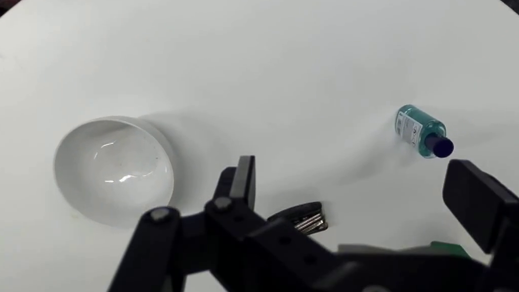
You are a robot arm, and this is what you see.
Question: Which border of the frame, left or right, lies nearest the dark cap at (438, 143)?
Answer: right

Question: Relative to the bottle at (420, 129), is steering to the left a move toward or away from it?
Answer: away from

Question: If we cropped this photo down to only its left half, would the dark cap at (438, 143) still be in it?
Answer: no

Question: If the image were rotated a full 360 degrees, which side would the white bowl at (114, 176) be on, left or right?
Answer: left

